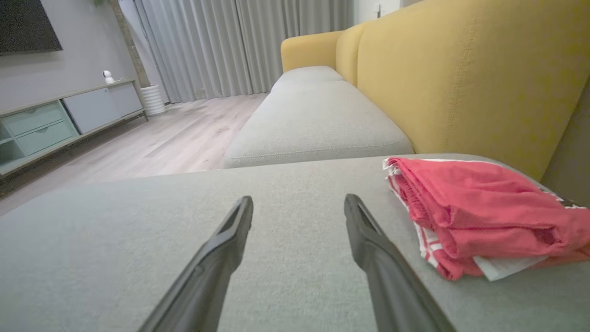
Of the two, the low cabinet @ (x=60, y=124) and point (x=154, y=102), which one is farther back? Farther: point (x=154, y=102)
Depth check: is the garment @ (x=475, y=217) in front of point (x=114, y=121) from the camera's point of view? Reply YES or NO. YES
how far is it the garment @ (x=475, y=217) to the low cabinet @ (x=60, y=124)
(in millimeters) Looks like 2668 mm.
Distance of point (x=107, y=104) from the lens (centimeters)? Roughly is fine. It's 222 cm away.
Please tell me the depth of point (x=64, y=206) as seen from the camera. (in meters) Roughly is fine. Around 0.43 m.
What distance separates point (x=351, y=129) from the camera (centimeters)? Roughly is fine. I'd say 67 cm.
